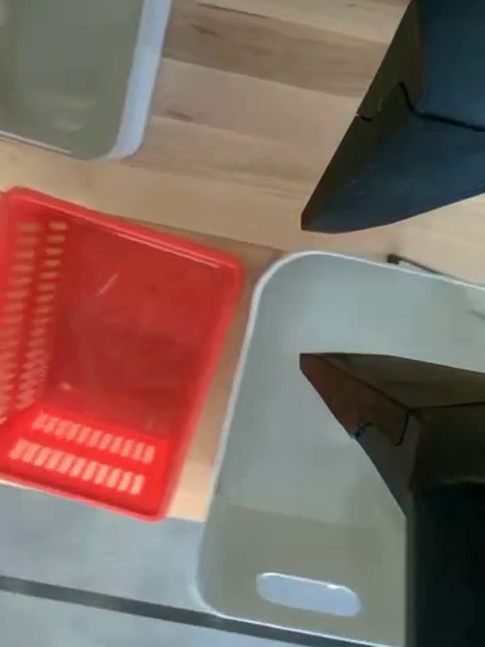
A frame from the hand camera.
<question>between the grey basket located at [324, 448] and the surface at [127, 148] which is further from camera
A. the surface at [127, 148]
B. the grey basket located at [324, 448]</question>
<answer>A</answer>
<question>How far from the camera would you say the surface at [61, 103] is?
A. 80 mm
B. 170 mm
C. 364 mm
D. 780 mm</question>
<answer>C</answer>
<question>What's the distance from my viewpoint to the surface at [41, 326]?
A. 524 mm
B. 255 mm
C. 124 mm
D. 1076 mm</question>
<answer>B</answer>
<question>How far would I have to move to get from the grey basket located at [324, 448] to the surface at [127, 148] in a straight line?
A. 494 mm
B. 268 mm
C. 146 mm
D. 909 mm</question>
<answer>B</answer>
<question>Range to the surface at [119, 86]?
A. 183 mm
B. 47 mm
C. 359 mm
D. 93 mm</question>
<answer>C</answer>
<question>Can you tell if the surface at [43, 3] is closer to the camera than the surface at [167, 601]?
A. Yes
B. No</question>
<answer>A</answer>
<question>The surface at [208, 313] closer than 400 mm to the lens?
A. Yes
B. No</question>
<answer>A</answer>
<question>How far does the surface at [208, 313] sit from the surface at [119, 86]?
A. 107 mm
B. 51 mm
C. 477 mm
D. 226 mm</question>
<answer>D</answer>
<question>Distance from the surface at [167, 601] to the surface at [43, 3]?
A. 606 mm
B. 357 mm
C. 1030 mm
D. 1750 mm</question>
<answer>D</answer>
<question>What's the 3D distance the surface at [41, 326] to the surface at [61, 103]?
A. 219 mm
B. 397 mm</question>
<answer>A</answer>
